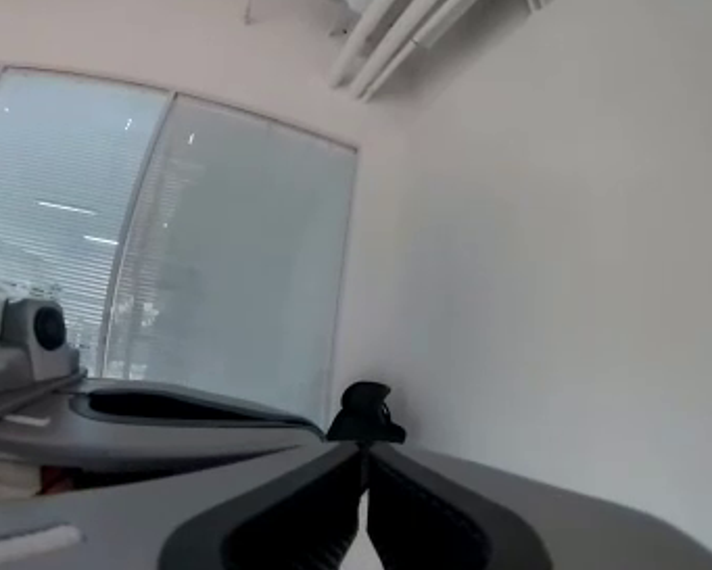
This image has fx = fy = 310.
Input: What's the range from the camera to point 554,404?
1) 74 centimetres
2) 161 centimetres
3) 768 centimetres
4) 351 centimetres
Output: 1
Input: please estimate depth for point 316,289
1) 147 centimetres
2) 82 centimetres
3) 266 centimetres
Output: 1
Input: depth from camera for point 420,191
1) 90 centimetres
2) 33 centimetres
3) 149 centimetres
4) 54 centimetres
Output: 3
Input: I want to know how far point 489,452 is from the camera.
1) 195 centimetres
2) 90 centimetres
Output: 2
